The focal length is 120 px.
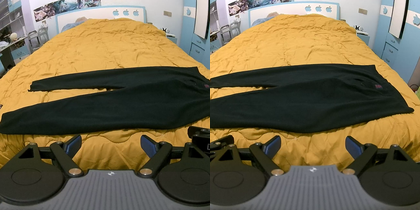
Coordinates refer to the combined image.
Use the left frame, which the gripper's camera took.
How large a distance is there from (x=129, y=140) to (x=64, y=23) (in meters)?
2.32

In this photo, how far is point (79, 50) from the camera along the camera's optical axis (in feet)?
3.06

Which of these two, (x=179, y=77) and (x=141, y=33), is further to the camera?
(x=141, y=33)

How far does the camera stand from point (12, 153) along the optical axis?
308 mm

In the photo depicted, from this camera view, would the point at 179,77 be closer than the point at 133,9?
Yes

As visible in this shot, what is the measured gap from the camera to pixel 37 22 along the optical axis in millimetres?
1721

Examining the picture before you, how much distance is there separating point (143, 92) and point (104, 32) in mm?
1294

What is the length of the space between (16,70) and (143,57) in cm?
93.7

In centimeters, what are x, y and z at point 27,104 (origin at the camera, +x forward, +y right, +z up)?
(43.9, -32.5, 0.3)

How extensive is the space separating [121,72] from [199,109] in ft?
1.27

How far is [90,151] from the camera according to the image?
27.7 cm

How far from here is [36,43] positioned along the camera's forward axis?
178.5cm

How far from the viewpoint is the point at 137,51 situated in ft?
2.49

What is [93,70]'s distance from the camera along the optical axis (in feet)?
2.04

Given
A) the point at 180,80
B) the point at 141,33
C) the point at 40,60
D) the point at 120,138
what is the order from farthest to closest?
the point at 141,33
the point at 40,60
the point at 180,80
the point at 120,138

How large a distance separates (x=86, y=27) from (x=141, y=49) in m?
1.04

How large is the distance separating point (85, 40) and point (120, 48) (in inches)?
20.91

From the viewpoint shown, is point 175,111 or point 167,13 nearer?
point 175,111

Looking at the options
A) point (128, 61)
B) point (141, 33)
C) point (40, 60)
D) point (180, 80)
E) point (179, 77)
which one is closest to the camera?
point (180, 80)

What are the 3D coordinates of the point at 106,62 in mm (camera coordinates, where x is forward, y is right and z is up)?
(687, 6, 249)

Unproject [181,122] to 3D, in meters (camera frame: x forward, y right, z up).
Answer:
(0.295, 0.217, -0.048)

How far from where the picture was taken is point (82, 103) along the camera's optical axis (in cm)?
39.5

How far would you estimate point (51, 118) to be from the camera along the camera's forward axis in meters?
0.33
